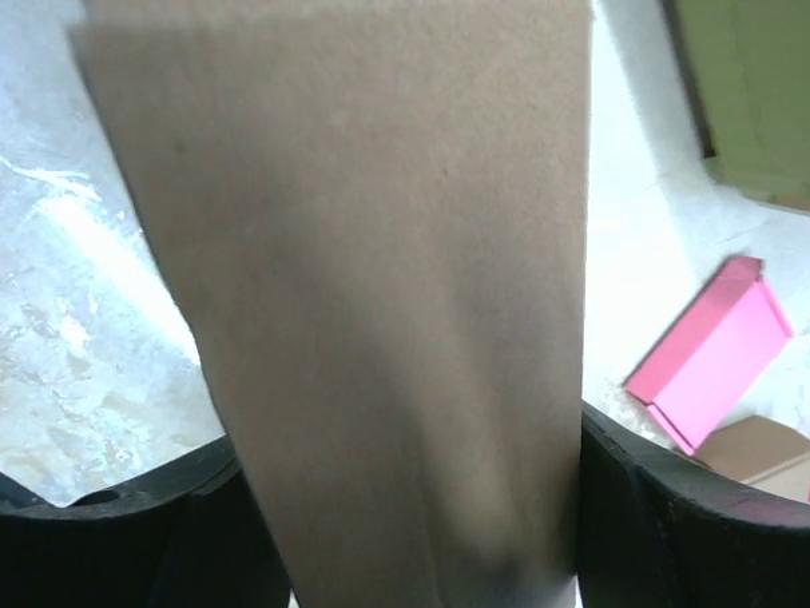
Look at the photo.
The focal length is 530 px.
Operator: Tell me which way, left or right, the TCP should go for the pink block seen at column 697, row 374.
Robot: right
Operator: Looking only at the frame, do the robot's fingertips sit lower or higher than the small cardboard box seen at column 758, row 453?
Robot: higher
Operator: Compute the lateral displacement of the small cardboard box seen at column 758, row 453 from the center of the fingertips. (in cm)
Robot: right: 26.4
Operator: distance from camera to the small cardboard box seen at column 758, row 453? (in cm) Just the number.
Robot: 42.8
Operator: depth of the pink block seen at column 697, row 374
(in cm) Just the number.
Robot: 39.0
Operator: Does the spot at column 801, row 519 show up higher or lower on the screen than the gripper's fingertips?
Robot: lower
